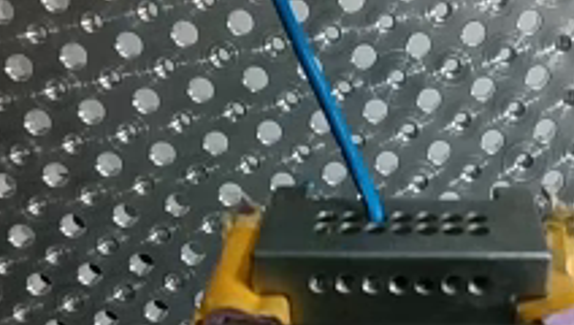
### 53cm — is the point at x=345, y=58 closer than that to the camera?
yes

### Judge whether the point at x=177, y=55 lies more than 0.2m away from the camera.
yes

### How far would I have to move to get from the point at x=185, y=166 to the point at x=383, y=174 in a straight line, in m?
about 0.077m

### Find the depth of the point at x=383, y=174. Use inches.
about 12.9in

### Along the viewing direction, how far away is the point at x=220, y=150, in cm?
about 31.7cm

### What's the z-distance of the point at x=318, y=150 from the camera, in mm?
about 314mm

